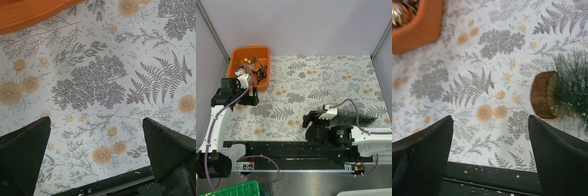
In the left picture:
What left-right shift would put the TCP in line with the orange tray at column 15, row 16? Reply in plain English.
The arm's lateral step to align the jaws with the orange tray at column 15, row 16 is 94 mm left.

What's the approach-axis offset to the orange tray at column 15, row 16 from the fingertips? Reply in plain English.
Along the tool axis, the orange tray at column 15, row 16 sits beyond the tool tip by 108 mm.

